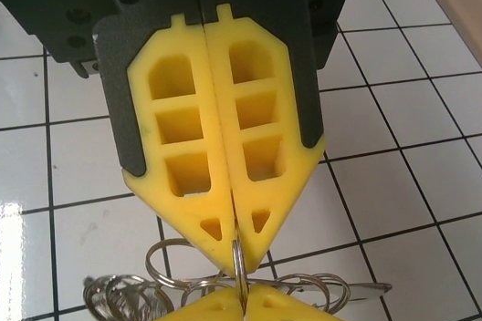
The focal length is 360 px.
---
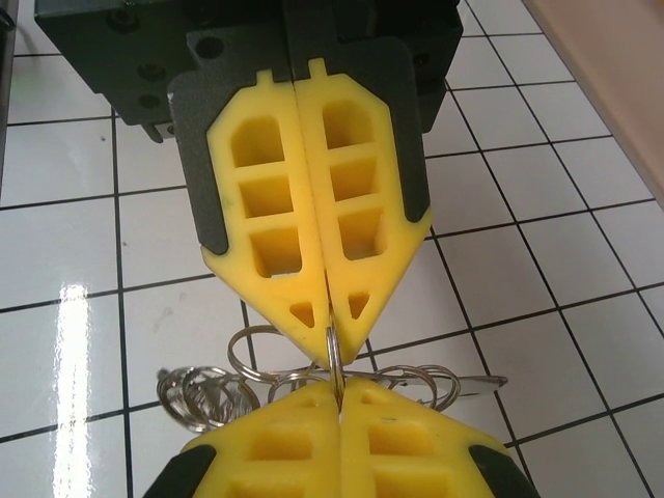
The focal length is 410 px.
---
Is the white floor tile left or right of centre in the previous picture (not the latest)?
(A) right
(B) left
(A) right
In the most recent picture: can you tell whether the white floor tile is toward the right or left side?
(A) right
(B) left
(A) right
